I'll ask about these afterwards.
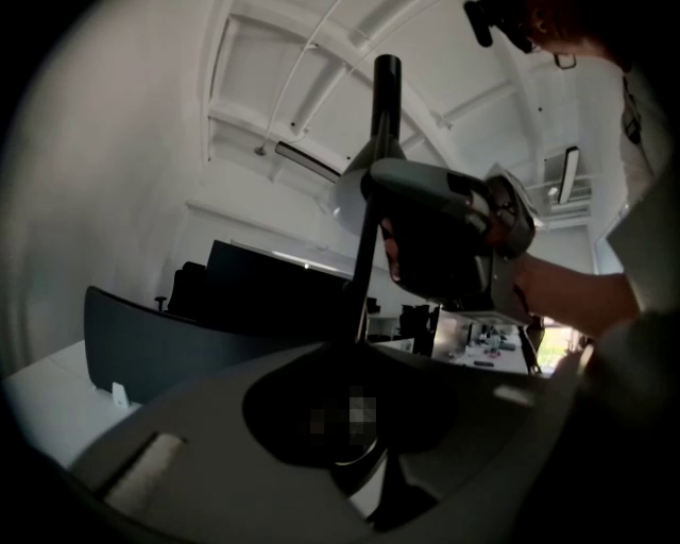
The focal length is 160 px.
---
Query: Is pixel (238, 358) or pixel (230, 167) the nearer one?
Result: Pixel (238, 358).
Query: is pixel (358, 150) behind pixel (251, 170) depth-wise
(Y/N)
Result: N.
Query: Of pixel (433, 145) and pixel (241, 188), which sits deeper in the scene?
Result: Pixel (241, 188).
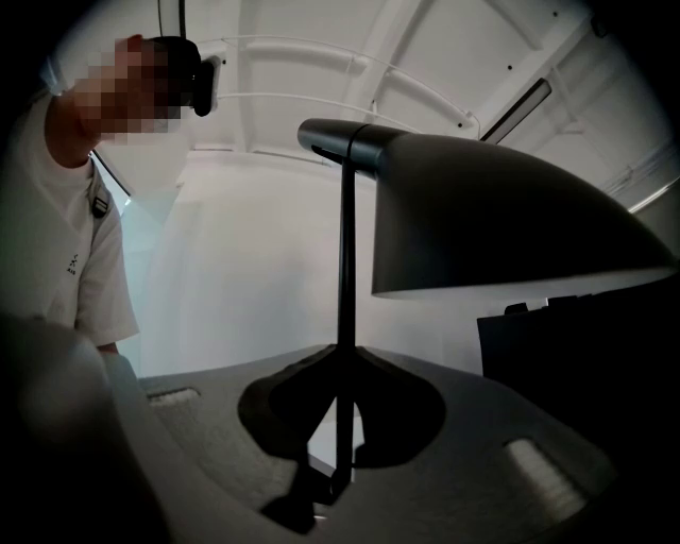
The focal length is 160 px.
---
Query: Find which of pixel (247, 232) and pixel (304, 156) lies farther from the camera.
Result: Pixel (304, 156).
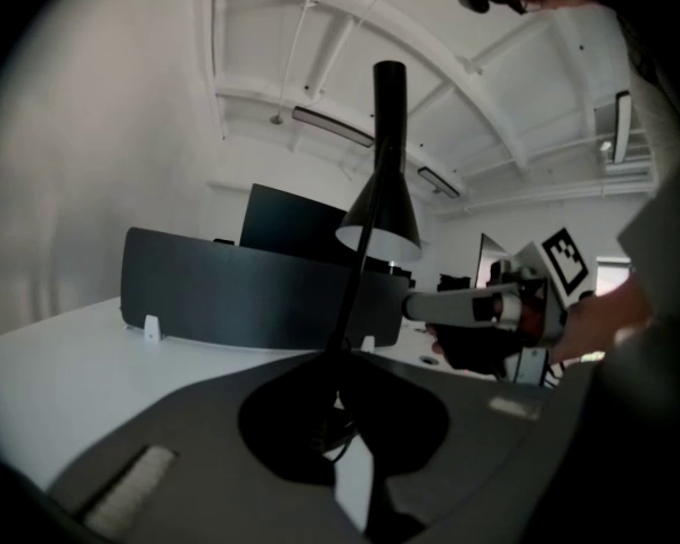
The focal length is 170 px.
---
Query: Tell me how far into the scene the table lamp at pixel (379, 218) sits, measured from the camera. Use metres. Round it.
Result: Around 0.2 m.
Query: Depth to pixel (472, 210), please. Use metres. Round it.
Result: Around 3.5 m.
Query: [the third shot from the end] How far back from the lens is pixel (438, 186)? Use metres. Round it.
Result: Around 0.1 m.
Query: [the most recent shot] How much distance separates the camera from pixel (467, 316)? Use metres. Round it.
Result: Around 0.1 m.
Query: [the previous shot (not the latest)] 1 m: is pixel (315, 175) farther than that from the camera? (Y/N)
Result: Y.
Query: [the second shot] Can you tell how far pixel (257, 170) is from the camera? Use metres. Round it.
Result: Around 1.9 m.
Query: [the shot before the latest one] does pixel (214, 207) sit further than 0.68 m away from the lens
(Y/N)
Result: Y.
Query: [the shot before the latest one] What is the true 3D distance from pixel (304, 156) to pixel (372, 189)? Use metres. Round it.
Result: Around 1.2 m.
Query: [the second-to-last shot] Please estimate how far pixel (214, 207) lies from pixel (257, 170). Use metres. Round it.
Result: Around 0.8 m.
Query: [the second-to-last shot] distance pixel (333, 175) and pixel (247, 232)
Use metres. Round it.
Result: Around 1.5 m.
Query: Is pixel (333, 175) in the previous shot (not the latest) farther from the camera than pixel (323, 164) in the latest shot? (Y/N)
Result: N.
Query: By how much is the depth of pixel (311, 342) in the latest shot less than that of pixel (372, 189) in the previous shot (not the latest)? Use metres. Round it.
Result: 1.9 m.
